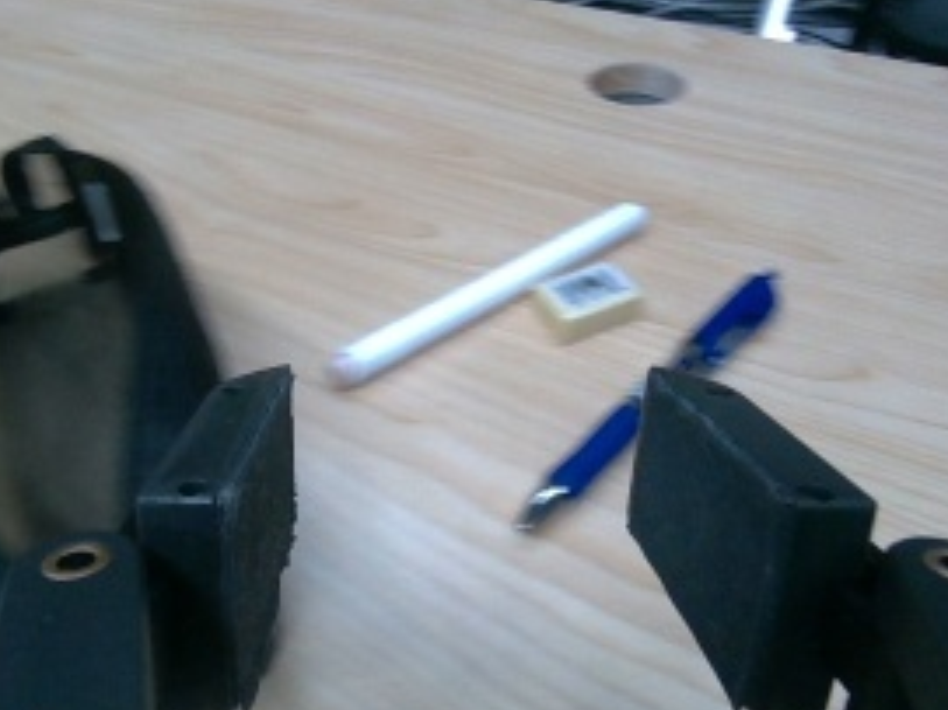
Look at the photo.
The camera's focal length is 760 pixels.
To pick up the small eraser, how wide is it across? Answer: 23 mm.
How long is the small eraser please? Answer: 36 mm.
From this vantage point, how far off is the blue pen at (739, 316)? Answer: 262 mm.
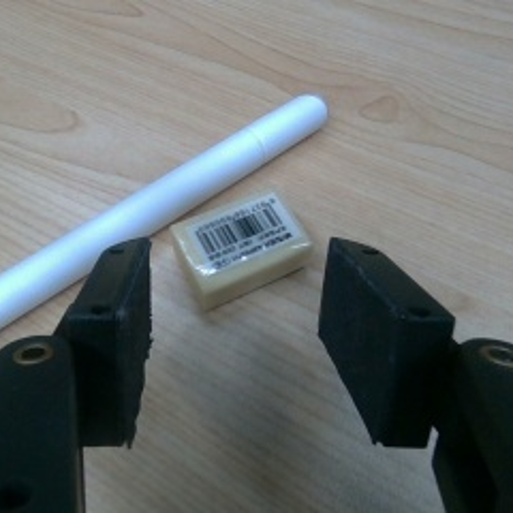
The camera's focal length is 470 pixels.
To pick up the small cream eraser, how wide is it across? Answer: 23 mm.
How long is the small cream eraser please? Answer: 33 mm.
From this vantage point, how far off is the small cream eraser? Answer: 121 mm.
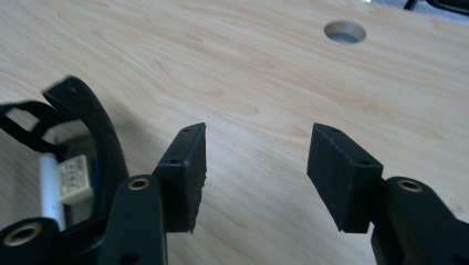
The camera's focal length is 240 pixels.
From this vantage point, how far off is the small eraser? Answer: 188 mm.
